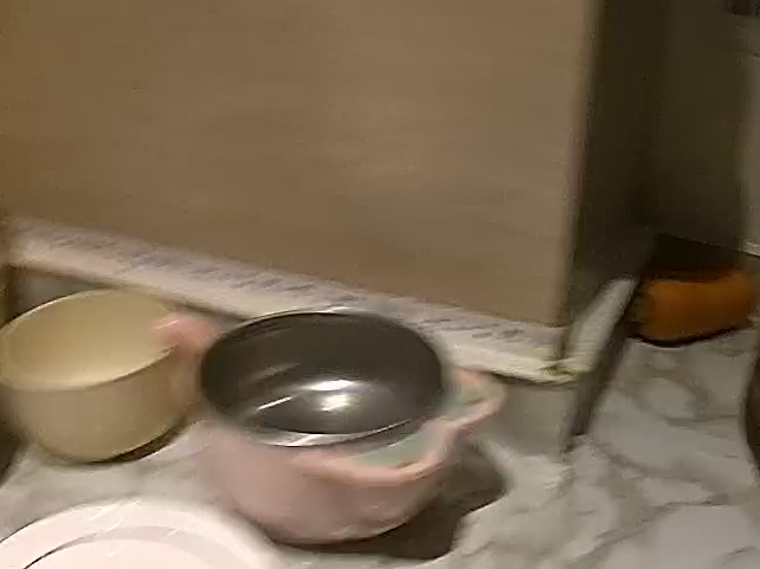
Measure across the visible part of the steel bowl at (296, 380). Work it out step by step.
Real size ~ 12.1 cm
Edge pixels: (200, 384), (445, 372)
Size in the image = sqrt((445 - 200)**2 + (384 - 372)**2) = 245 px
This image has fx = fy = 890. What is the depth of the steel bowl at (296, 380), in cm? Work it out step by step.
Depth = focal length * real size / size in the image = 890 * 12.1 / 245 = 44.0 cm
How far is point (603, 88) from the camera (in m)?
0.433
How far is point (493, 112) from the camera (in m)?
0.415
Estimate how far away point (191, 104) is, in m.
0.463
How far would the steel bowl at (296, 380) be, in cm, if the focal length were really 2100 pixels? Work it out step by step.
Depth = focal length * real size / size in the image = 2100 * 12.1 / 245 = 103.7 cm
